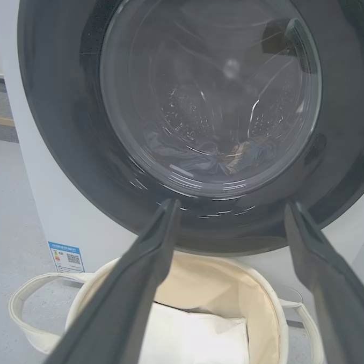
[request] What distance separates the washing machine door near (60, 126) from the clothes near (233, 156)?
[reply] 263 millimetres
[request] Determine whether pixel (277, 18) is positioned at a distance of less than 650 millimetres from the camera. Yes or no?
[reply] Yes
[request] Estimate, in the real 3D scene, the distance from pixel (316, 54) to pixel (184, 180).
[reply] 280 millimetres
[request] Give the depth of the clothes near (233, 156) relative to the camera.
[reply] 450 millimetres
